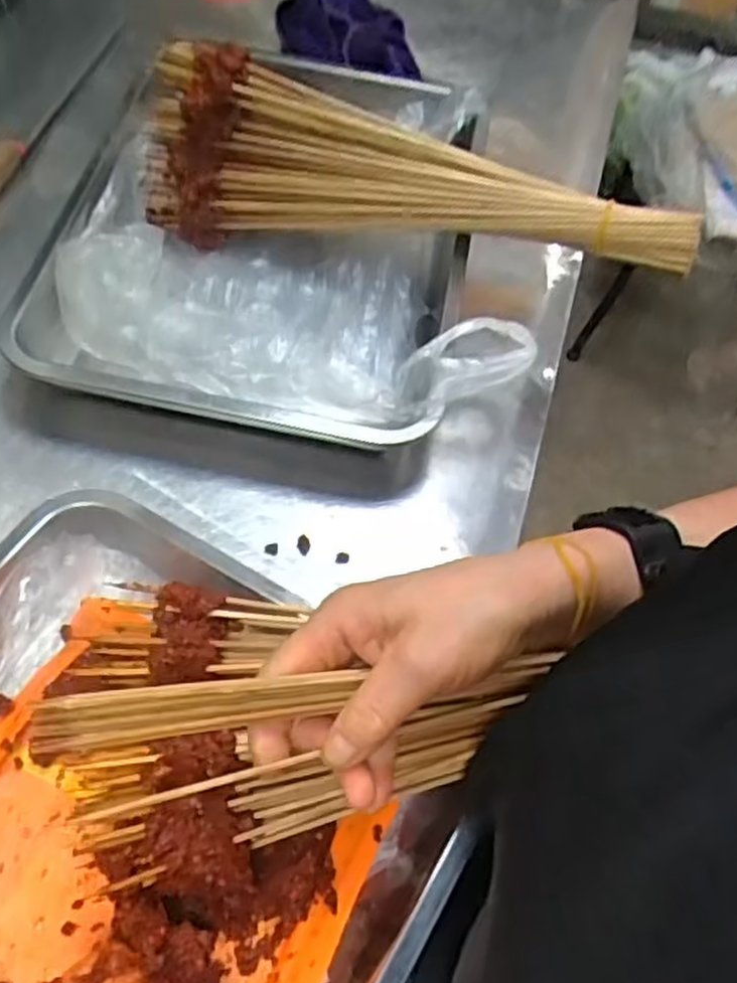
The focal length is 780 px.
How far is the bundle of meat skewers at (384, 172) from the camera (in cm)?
55.3
